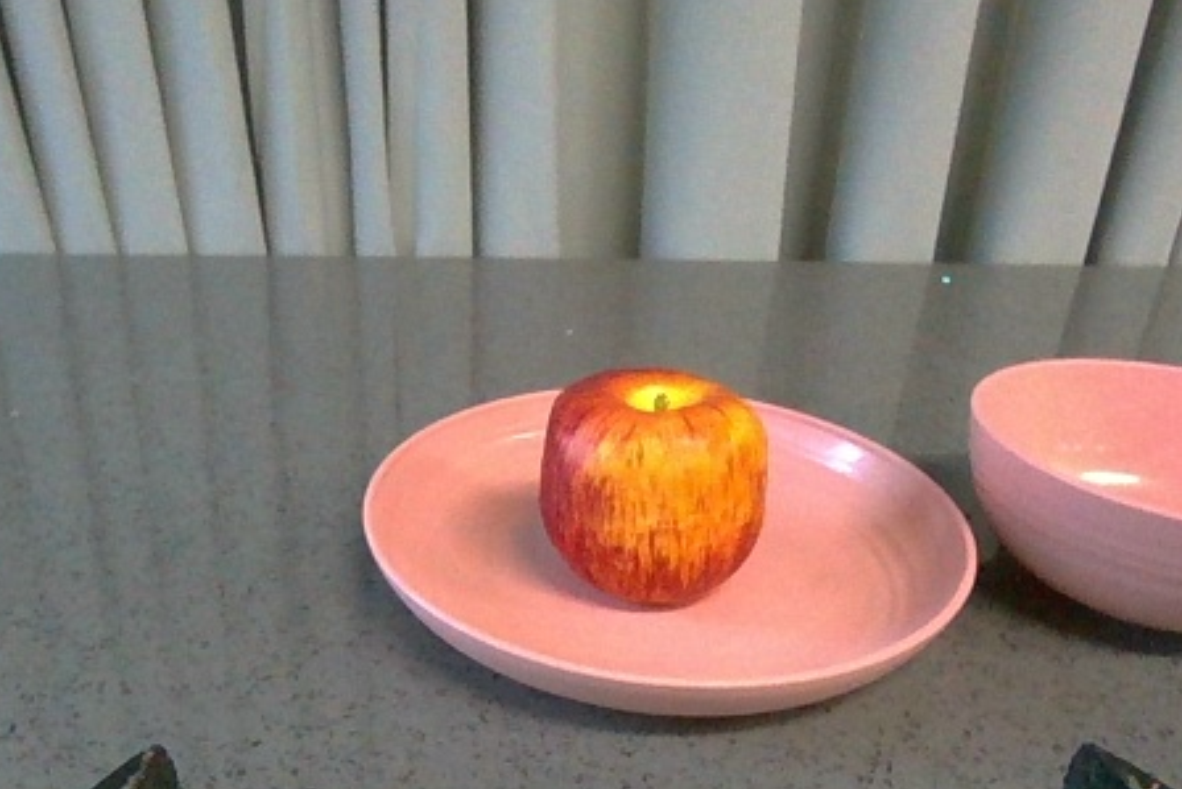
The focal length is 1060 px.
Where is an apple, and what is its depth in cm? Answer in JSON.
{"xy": [653, 473], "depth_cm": 29.7}
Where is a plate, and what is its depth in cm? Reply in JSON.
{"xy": [858, 571], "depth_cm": 35.1}
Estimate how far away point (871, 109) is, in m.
0.680
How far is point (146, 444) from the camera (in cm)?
44.6
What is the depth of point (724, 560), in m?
0.314
